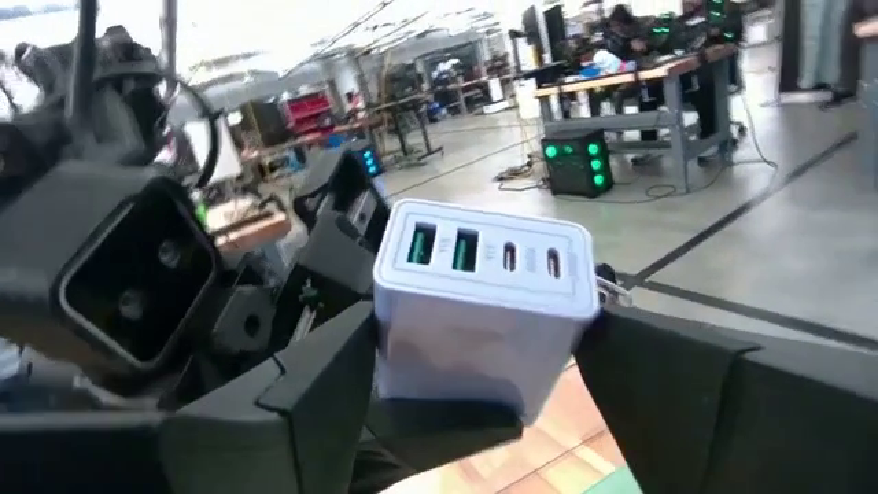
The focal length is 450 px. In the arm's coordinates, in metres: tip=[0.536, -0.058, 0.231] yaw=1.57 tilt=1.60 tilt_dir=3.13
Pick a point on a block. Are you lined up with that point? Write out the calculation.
Block: pixel (479, 323)
Where the gripper would land if lowered straight down: (481, 322)
Error right in the picture ≈ 0.000 m
Error up in the picture ≈ -0.017 m
Picture right, in the arm's axes = (cos(yaw), sin(yaw)) = (cos(1.57), sin(1.57)) = (0.001, 1.000)
Picture up, in the arm's axes = (-sin(yaw), cos(yaw)) = (-1.000, 0.001)
Move = error right * picture right + error up * picture up = 0.000 * (0.001, 1.000) + (-0.017) * (-1.000, 0.001) = (0.017, 0.000) m
Goal = tip + move = (0.536, -0.058) + (0.017, 0.000) = (0.553, -0.058) m
Length of the move = sqrt(0.017^2 + 0.000^2) = 0.017 m
Lined up (within 0.02 m)? 0.017 < 0.02, so yes
